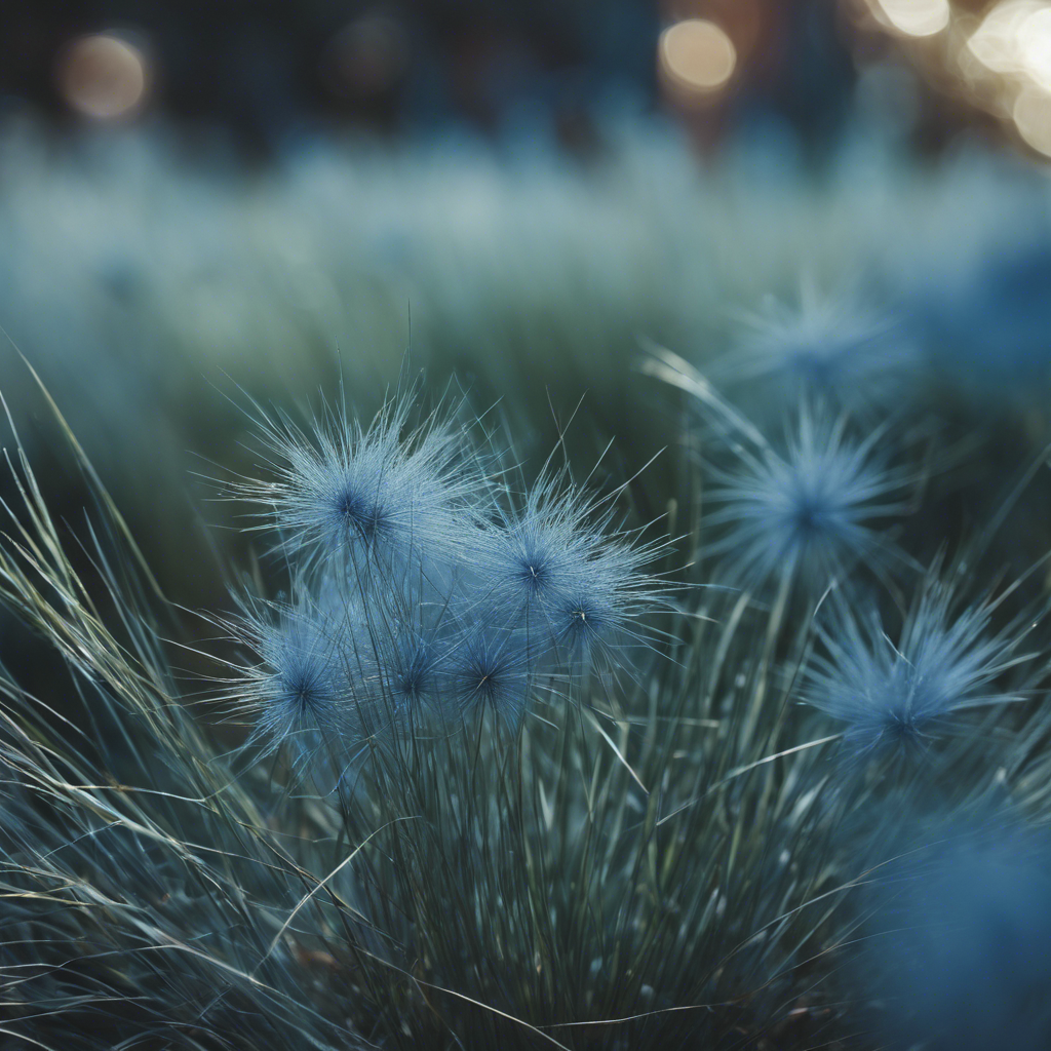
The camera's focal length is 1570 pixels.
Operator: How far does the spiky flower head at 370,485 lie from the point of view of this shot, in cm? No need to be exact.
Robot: 41
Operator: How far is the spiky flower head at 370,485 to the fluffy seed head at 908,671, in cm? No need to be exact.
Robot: 16
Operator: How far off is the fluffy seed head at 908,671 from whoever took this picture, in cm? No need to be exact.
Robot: 44
